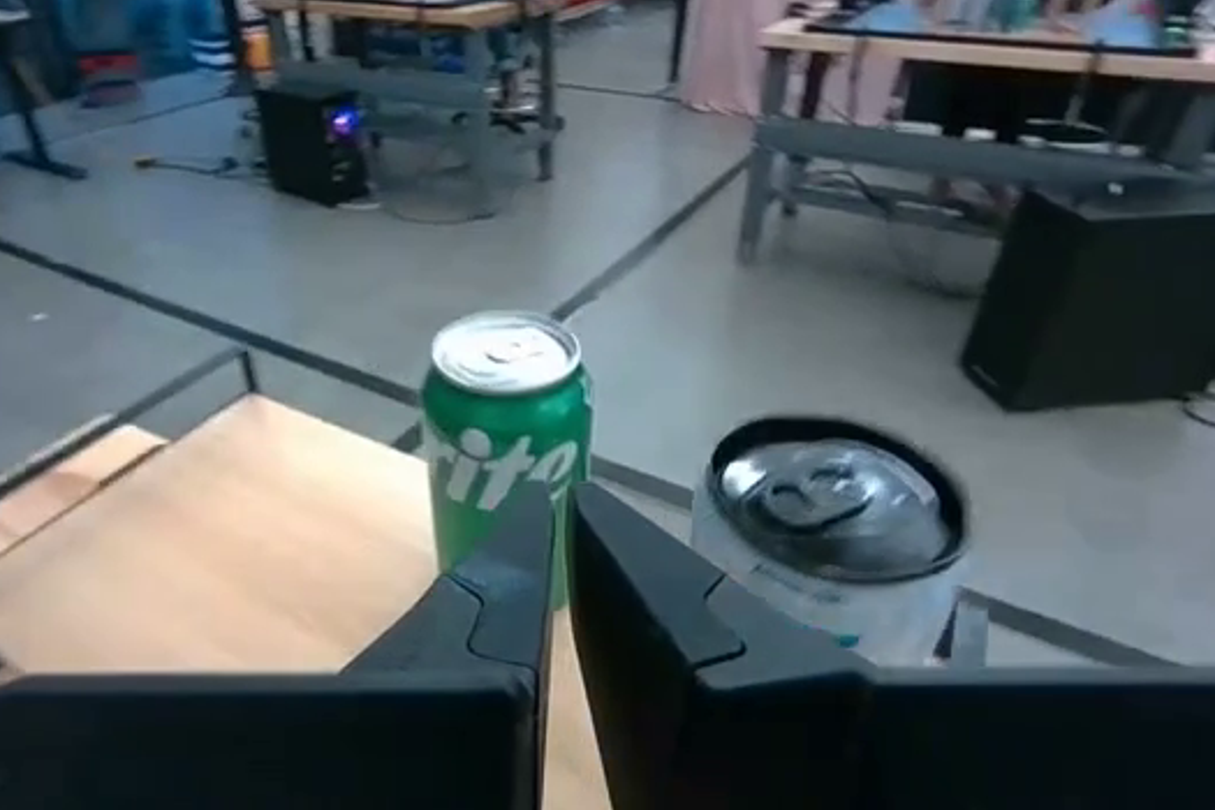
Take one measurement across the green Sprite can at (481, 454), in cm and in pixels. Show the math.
Physical size ≈ 6.3 cm
Opposite edges: (419, 450), (588, 463)
Size in pixels = √((588 − 419)² + (463 − 450)²) = 169 px
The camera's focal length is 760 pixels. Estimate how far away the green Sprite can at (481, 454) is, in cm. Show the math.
Distance from the camera = focal length × physical size / size in pixels = 760 × 6.3 / 169 = 28.3 cm
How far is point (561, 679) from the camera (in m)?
0.30
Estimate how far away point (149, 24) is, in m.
4.55
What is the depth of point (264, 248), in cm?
299.8
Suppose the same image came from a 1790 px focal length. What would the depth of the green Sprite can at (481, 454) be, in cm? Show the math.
Distance from the camera = focal length × physical size / size in pixels = 1790 × 6.3 / 169 = 66.7 cm
